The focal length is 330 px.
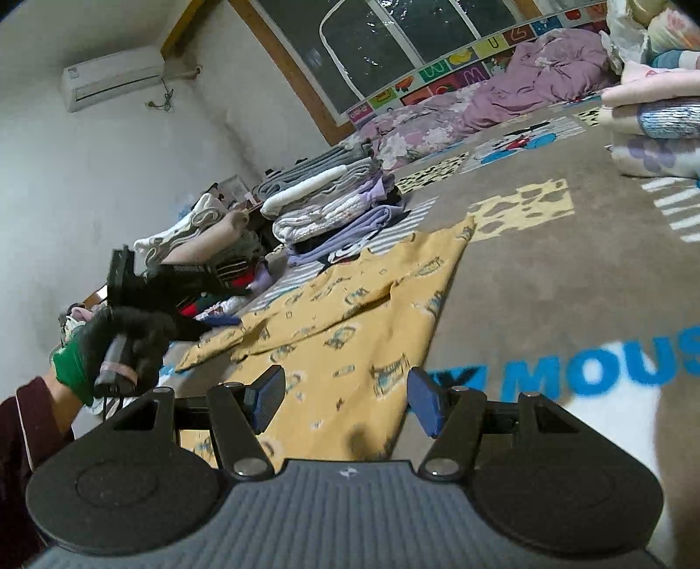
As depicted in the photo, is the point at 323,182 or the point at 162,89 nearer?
the point at 323,182

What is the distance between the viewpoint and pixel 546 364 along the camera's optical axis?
5.58 inches

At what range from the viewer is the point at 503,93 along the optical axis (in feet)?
3.471

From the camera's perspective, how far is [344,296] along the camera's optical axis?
35.9cm

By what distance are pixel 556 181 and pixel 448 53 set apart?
146.4 centimetres

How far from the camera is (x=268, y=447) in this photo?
0.207 meters

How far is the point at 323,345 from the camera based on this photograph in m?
0.297

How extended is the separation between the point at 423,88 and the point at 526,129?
971mm

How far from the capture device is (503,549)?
1.37 inches

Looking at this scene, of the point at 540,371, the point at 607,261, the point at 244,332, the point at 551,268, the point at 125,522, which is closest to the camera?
the point at 125,522

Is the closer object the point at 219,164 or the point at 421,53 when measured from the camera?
the point at 421,53

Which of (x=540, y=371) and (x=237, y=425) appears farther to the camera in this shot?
(x=540, y=371)

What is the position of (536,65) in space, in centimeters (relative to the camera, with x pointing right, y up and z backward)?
(81.5, 98.8, -95.6)

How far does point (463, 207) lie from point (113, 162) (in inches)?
82.12

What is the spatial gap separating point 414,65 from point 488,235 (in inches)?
63.62

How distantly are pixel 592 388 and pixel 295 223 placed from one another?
1.973 feet

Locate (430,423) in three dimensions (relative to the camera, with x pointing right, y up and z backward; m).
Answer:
(0.026, -0.040, -0.094)

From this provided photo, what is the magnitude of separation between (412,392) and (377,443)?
0.069 meters

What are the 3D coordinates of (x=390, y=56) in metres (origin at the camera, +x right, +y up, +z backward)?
(0.242, 1.308, -1.425)

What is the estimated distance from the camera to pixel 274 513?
4.5 cm

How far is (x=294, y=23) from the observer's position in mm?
1497

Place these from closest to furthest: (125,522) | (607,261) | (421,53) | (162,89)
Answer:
(125,522)
(607,261)
(421,53)
(162,89)

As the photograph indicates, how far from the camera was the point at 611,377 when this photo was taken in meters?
0.108
